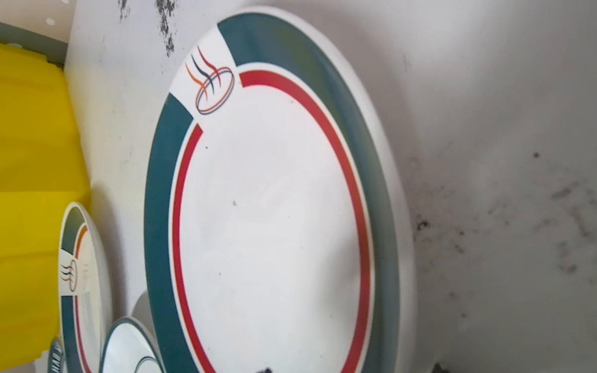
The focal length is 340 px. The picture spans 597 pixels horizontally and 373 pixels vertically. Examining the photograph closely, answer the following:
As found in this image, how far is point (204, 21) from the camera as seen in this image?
0.20m

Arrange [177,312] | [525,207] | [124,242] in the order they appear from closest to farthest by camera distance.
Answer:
[525,207] → [177,312] → [124,242]

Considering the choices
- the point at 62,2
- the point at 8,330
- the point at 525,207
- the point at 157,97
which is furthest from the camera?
the point at 8,330

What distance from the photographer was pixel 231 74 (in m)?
0.15

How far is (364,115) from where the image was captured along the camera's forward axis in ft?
0.28

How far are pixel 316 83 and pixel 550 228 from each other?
0.252ft

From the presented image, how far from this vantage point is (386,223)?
0.277 ft

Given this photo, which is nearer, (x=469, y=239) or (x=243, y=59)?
(x=469, y=239)

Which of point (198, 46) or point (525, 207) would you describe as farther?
point (198, 46)

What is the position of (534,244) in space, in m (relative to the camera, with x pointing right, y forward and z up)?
(0.056, 0.072, -0.013)

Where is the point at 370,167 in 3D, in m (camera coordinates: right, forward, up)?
(0.020, 0.089, 0.005)

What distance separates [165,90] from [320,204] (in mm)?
169

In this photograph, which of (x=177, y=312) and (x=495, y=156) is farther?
(x=177, y=312)

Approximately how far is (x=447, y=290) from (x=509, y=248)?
2.1cm

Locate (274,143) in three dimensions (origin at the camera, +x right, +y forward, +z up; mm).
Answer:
(-8, 139, 16)

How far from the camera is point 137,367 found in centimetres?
27.6

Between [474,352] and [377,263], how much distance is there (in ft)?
0.11

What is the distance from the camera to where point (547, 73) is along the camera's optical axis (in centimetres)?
7.0

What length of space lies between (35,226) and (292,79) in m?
0.38

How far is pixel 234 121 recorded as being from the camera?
0.16 metres

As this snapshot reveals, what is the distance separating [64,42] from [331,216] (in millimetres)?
512

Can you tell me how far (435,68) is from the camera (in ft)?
0.30

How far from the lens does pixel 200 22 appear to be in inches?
7.99
